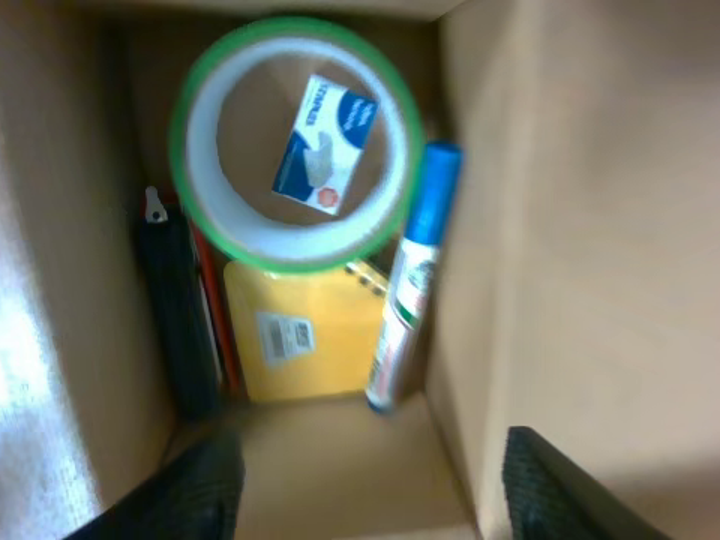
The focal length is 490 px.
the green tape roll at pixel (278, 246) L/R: left
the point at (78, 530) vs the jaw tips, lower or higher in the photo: lower
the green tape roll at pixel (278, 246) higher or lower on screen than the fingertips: higher
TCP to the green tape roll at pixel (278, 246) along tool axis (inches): 4.3
